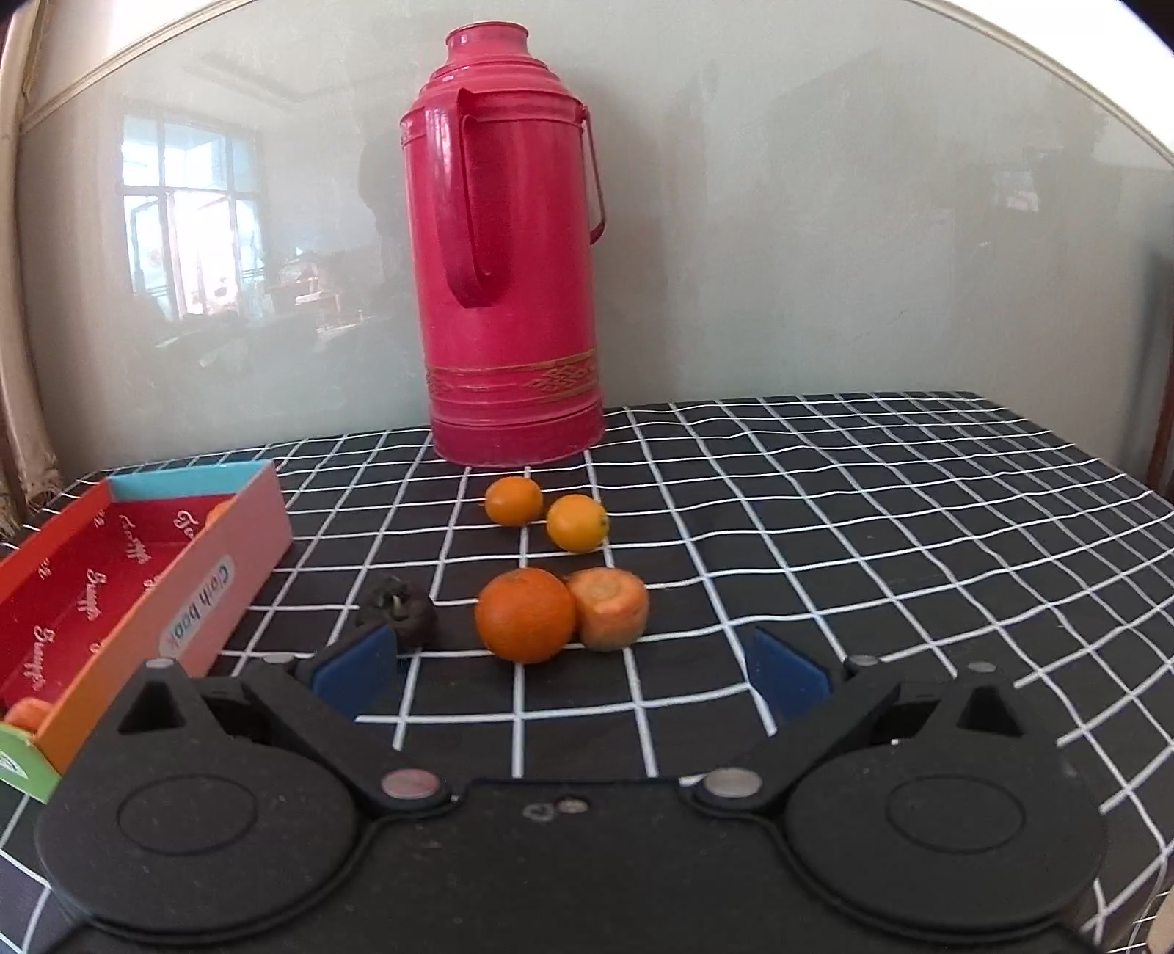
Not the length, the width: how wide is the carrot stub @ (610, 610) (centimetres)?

Something like 3.1 cm.

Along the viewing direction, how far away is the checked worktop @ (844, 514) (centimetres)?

It's roughly 31.2 cm from the lens.

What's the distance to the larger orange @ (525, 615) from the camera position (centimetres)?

The larger orange @ (525, 615) sits about 20.9 cm away.

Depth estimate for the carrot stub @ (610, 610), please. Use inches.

Around 8.6 in.

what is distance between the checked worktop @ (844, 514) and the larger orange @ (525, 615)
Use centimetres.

That's roughly 21.8 cm.

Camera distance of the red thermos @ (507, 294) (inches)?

14.2 in or so.

